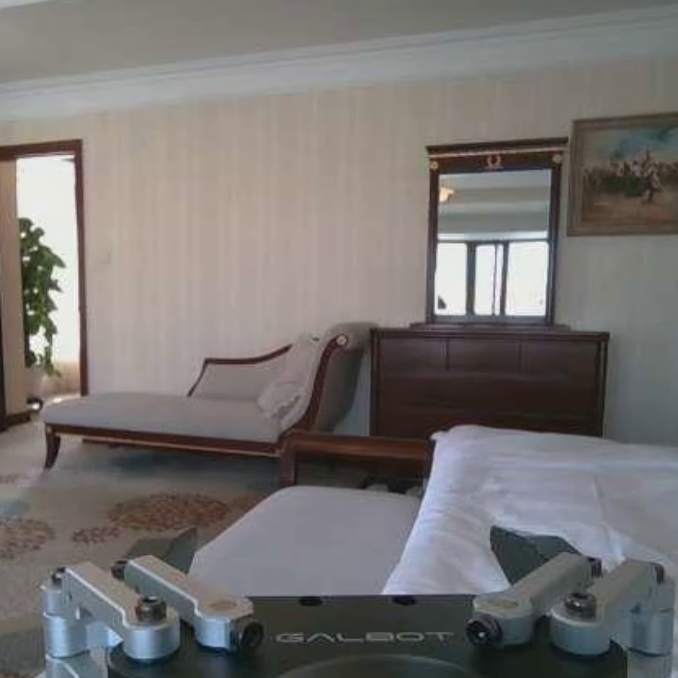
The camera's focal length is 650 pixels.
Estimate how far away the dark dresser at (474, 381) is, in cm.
316.8
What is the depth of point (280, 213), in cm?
395.9
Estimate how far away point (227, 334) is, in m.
4.153
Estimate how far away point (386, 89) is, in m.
3.679
